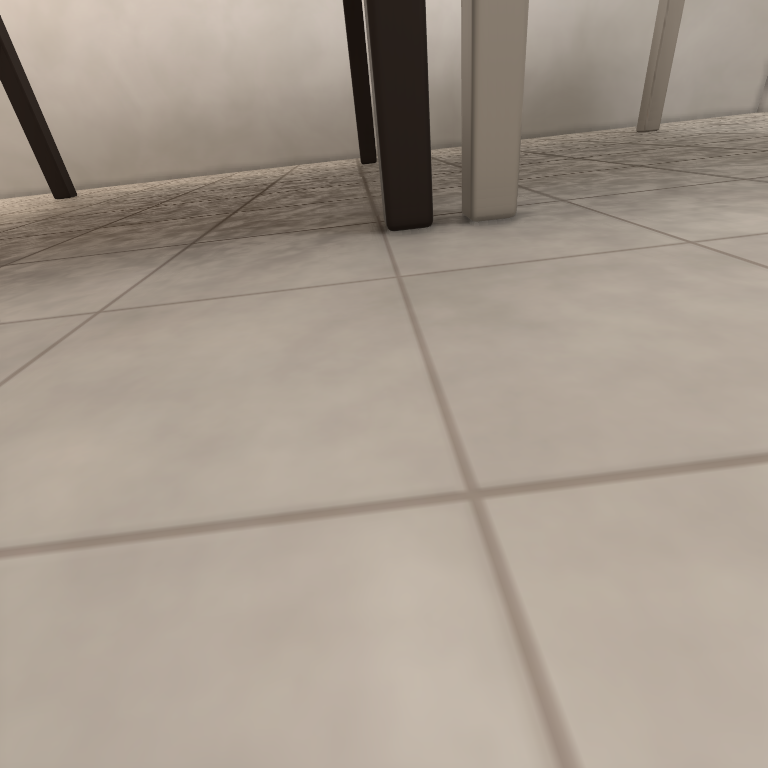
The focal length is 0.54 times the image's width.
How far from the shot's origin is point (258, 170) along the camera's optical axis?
214.9 cm

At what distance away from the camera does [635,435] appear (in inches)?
7.70

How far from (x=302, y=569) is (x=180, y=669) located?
0.044 m

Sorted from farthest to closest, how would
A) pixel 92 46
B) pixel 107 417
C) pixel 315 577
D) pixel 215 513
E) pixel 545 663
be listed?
pixel 92 46 → pixel 107 417 → pixel 215 513 → pixel 315 577 → pixel 545 663

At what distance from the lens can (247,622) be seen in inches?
5.41

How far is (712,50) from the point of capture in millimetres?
2092

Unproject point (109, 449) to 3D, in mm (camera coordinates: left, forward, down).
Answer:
(145, 226, 34)

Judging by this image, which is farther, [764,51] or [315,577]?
[764,51]

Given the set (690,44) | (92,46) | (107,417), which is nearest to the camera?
(107,417)

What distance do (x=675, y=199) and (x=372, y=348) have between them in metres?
0.586

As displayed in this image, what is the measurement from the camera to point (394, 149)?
55.6cm

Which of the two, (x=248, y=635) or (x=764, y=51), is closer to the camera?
(x=248, y=635)

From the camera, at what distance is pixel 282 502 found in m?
0.181

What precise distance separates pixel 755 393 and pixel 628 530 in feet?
0.408

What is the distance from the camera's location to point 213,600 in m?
0.145

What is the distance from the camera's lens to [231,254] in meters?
0.592

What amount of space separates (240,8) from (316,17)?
0.331 metres

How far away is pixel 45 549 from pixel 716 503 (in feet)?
0.853

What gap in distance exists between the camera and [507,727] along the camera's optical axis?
0.353ft

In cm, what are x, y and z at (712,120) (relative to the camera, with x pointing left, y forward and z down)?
(-156.8, 204.9, -125.8)

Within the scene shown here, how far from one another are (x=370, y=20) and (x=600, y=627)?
0.615m

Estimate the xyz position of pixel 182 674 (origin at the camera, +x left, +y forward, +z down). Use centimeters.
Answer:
(5.9, 12.6, 8.5)

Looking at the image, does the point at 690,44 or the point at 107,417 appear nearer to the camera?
the point at 107,417
